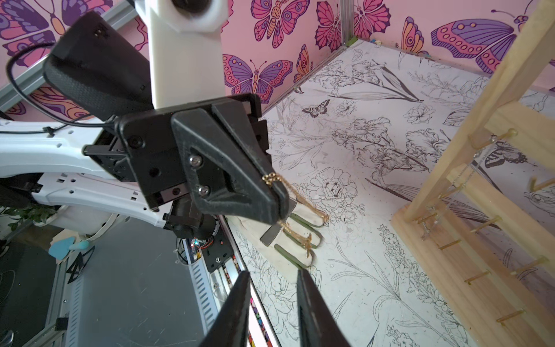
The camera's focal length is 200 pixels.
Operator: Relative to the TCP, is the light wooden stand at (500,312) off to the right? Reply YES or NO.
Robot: YES
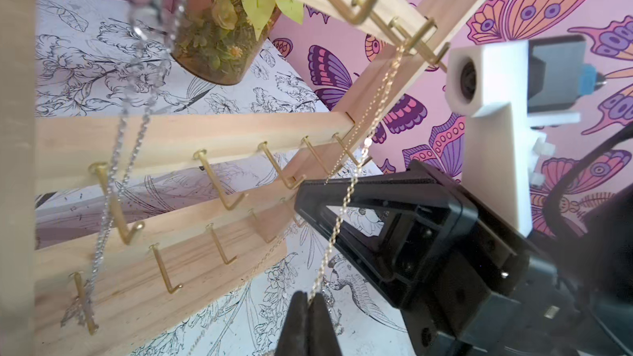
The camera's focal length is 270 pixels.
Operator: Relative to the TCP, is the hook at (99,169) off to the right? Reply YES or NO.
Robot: NO
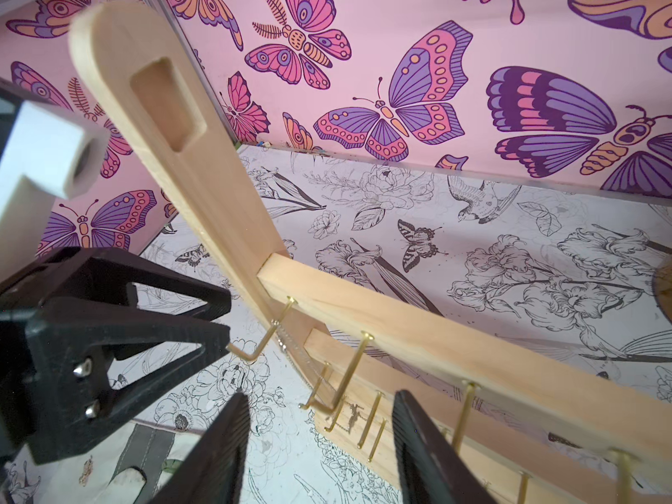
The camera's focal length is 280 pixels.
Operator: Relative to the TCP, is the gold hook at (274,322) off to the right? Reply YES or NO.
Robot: NO
